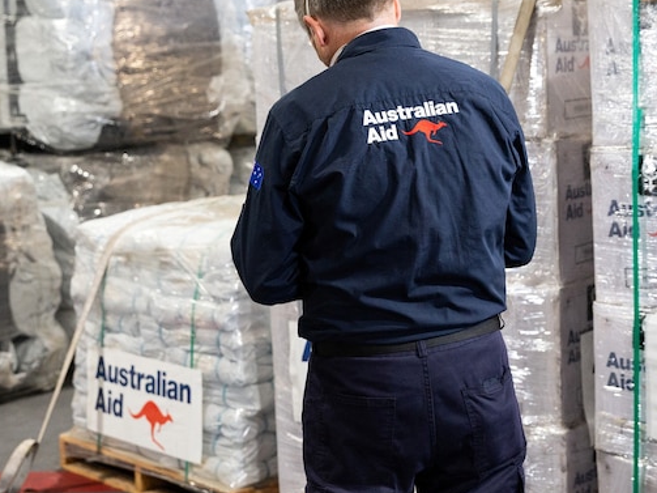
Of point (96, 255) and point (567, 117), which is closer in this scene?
point (567, 117)

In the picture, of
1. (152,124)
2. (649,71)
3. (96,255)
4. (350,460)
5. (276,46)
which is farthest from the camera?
(152,124)

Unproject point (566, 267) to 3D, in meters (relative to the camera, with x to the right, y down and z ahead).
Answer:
(0.74, 0.06, 3.84)

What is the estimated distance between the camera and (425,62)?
8.94 ft

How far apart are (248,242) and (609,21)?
1.36 m

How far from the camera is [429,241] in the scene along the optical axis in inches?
104

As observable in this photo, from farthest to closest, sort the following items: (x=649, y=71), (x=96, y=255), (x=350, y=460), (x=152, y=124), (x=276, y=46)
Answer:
(x=152, y=124) > (x=96, y=255) > (x=276, y=46) > (x=649, y=71) > (x=350, y=460)

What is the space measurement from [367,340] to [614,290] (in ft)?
3.79

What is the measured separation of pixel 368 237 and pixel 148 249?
2470 mm

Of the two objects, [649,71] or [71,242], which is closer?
[649,71]

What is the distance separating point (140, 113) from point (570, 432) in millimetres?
3701

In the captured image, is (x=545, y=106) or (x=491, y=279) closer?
(x=491, y=279)

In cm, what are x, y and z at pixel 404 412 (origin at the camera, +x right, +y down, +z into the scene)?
(16, 36, 267)

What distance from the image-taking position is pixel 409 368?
267 centimetres

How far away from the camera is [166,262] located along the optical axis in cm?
492

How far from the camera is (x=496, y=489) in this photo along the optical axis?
2.80 metres

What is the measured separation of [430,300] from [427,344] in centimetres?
10

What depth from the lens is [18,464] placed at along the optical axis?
5.14m

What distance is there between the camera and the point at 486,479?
279 cm

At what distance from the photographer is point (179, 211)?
538 cm

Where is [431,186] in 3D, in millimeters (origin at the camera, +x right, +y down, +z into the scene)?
(220, -128, 2646)

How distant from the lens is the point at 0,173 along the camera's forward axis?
22.1ft

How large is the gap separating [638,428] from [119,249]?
93.9 inches
